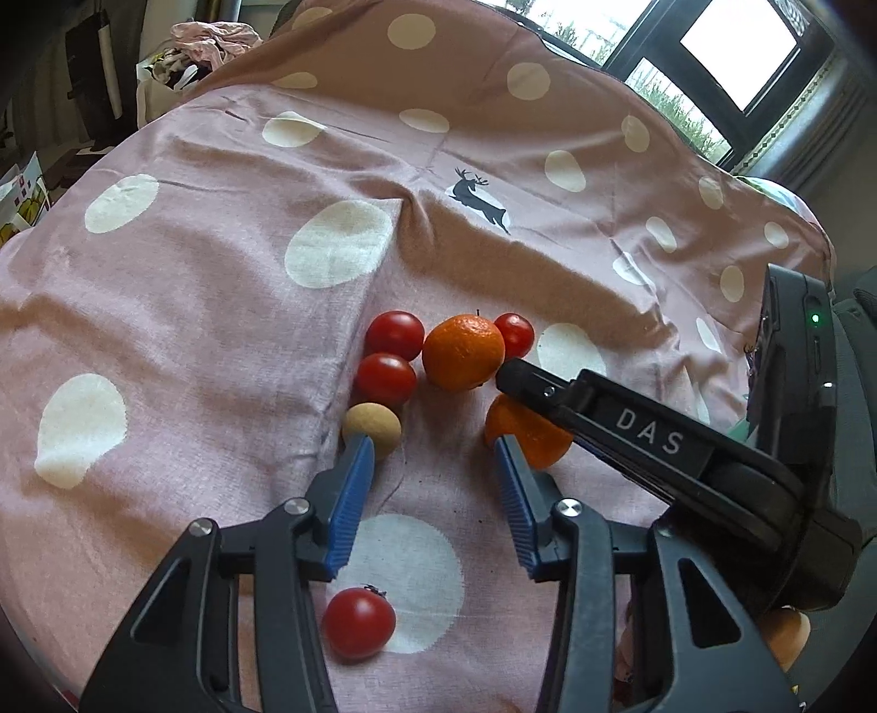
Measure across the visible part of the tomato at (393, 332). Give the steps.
Actual span ≈ 2.8 cm
Edges: (369, 326), (423, 340)
Span in pixels = √((423 - 369)² + (340 - 326)²) = 56 px
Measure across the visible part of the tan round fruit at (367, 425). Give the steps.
Actual span ≈ 2.6 cm
Edges: (346, 413), (399, 443)
Span in pixels = √((399 - 346)² + (443 - 413)²) = 61 px
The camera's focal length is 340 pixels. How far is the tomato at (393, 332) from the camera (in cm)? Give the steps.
Depth = focal length × actual span / span in pixels = 340 × 2.8 / 56 = 17.0 cm
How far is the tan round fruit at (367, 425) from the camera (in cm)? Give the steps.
Depth = focal length × actual span / span in pixels = 340 × 2.6 / 61 = 14.5 cm
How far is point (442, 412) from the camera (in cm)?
17.6
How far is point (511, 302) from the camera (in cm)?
23.7
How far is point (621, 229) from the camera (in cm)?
38.3
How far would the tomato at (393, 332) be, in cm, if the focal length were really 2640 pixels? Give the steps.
Depth = focal length × actual span / span in pixels = 2640 × 2.8 / 56 = 132.0 cm
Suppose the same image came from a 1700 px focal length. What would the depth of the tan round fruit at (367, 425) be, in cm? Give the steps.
Depth = focal length × actual span / span in pixels = 1700 × 2.6 / 61 = 72.5 cm
